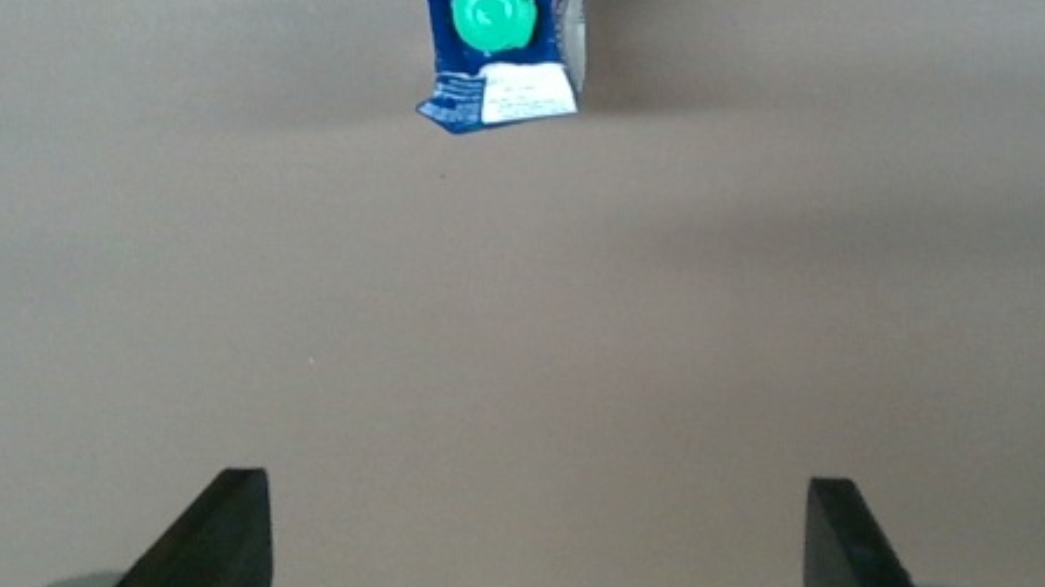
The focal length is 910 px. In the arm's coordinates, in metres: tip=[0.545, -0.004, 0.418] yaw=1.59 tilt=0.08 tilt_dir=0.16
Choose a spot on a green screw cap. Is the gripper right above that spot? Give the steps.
Green screw cap: pixel (491, 3)
Spot straight below the gripper: (573, 169)
Error right in the image ≈ -0.027 m
Error up in the image ≈ 0.100 m
Image right, in the arm's axes = (cos(yaw), sin(yaw)) = (cos(1.59), sin(1.59)) = (-0.019, 1.000)
Image up, in the arm's axes = (-sin(yaw), cos(yaw)) = (-1.000, -0.019)
Move = error right × image right + error up × image up = -0.027 × (-0.019, 1.000) + 0.100 × (-1.000, -0.019) = (-0.099, -0.029) m
Target = tip + move = (0.545, -0.004) + (-0.099, -0.029) = (0.446, -0.033) m
Length of the move = √((-0.099)² + (-0.029)²) = 0.103 m
Lined up (within 0.02 m)? 0.103 ≥ 0.02, so no
